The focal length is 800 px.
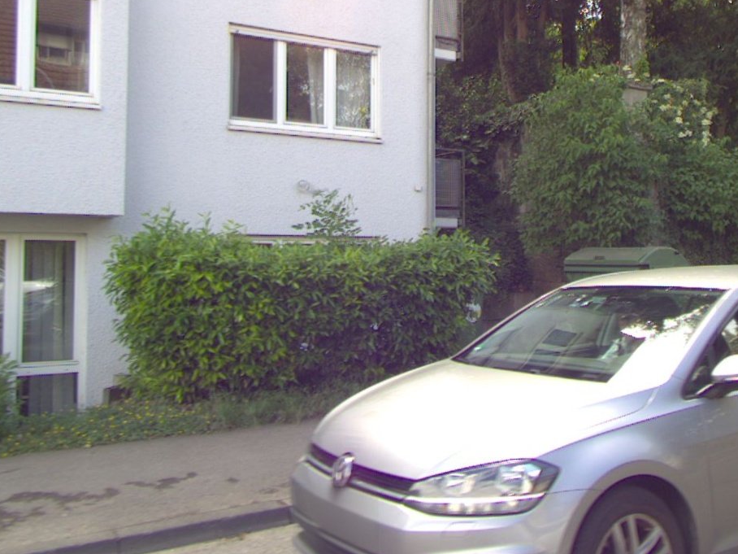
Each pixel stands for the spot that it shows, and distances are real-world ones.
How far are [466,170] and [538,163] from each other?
3.31 metres

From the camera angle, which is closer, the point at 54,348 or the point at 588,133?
the point at 54,348

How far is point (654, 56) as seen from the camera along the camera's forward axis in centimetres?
1440

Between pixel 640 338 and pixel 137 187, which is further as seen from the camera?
pixel 137 187

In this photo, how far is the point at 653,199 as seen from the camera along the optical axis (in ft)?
39.9

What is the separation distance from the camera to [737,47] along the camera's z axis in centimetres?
1428

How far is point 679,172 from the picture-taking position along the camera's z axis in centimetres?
1187

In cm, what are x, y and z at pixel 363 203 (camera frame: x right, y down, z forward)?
(-7, -96, 1083)

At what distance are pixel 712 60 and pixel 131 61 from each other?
35.5 ft

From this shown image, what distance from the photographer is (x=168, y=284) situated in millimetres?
7017

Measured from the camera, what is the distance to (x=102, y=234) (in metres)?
9.11

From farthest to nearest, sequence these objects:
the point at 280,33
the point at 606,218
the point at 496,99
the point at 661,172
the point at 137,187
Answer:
the point at 496,99 → the point at 661,172 → the point at 606,218 → the point at 280,33 → the point at 137,187

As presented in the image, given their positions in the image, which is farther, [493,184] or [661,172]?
[493,184]

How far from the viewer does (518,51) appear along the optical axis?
1646 centimetres

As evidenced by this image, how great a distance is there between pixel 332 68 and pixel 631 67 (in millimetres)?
6279

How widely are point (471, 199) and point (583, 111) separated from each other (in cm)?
430

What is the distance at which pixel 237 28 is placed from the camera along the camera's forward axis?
990 centimetres

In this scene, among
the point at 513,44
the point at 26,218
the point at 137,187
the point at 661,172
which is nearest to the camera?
the point at 26,218

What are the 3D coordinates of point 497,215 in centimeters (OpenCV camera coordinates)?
(233, -108, 1455)

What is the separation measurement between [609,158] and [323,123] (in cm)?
395

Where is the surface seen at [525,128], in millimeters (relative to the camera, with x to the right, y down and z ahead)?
(2819, -2564, 14255)

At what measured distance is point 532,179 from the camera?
1201 centimetres

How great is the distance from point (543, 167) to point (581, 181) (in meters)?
0.79
